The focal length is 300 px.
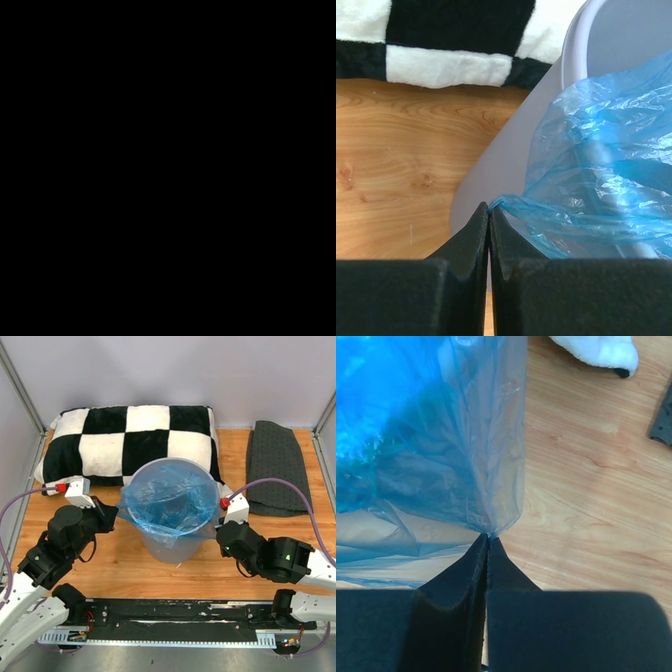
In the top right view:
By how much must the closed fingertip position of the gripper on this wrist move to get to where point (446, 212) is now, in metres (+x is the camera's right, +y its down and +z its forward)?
(-0.063, 0.035, 0.221)

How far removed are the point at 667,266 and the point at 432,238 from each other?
341 mm

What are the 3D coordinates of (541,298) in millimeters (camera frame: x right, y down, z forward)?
(4, 14, 32)

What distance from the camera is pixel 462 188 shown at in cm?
36.0

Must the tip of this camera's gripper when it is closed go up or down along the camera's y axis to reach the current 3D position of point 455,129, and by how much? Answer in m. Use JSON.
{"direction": "up", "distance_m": 0.074}

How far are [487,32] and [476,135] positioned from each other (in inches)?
5.75

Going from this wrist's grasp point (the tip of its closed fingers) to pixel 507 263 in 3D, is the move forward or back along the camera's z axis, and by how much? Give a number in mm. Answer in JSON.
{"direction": "back", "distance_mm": 71}

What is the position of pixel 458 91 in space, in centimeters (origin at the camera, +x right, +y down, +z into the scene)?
(-6.6, -11.1, 44.0)

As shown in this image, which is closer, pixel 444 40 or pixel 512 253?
pixel 512 253

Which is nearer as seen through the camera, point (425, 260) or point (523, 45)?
point (425, 260)

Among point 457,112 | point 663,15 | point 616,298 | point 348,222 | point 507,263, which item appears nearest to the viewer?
point 616,298

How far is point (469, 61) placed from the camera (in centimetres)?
34.0

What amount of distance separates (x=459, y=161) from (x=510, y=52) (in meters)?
0.15

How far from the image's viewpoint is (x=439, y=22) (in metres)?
0.29

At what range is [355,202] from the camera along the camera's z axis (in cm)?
32.6

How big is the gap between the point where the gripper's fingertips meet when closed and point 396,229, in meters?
0.22

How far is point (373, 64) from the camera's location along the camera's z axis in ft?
0.97

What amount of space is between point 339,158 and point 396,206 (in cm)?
8.4

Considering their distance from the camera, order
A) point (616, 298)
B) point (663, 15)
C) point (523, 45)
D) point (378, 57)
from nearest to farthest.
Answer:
point (616, 298) < point (663, 15) < point (378, 57) < point (523, 45)

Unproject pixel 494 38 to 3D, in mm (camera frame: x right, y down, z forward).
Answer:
(-11, -142, 334)

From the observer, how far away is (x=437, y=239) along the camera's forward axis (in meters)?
0.35

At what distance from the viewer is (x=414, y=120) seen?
39.2 cm

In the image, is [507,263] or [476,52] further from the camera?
[476,52]

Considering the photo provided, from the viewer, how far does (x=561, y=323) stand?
0.03 meters

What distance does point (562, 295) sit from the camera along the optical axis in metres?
0.03

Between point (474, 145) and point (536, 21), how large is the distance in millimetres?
174

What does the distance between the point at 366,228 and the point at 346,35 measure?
195 millimetres
